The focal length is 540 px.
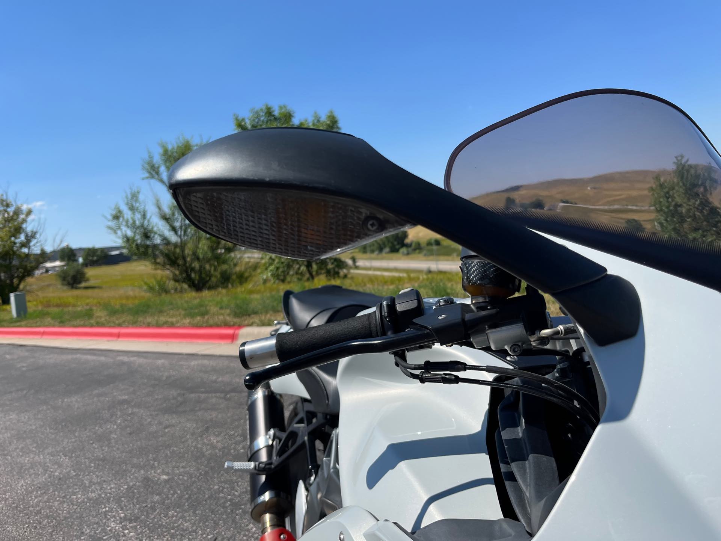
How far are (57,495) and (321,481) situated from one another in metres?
2.17

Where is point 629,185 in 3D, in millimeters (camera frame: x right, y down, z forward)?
(491, -156, 982)

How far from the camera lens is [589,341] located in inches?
31.9

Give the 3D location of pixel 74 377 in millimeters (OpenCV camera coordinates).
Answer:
(-3081, 1155, 5805)

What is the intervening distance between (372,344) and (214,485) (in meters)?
2.53

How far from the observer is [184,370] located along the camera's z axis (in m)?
5.56

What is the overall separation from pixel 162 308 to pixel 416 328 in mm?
10032

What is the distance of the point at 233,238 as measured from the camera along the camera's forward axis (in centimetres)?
94

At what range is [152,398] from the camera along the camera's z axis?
4730 mm

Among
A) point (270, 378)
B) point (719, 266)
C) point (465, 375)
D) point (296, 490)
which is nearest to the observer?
point (719, 266)

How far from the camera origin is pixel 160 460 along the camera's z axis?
11.2ft

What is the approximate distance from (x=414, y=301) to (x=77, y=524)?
266 cm

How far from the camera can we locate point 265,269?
1861cm

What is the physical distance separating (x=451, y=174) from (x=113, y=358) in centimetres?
640

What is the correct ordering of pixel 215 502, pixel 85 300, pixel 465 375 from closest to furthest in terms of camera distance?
pixel 465 375 → pixel 215 502 → pixel 85 300

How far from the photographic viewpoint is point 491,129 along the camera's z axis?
1.21 metres

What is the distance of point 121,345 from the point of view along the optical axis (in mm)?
7652

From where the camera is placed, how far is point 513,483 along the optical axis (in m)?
1.04

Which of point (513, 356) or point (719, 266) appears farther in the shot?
point (513, 356)

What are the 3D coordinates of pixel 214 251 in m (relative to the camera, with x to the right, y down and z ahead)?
(-6.00, -0.79, 22.14)

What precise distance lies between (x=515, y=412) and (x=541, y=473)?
0.18 m

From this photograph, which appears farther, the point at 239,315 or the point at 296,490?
the point at 239,315

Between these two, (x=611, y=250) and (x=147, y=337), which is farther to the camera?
(x=147, y=337)
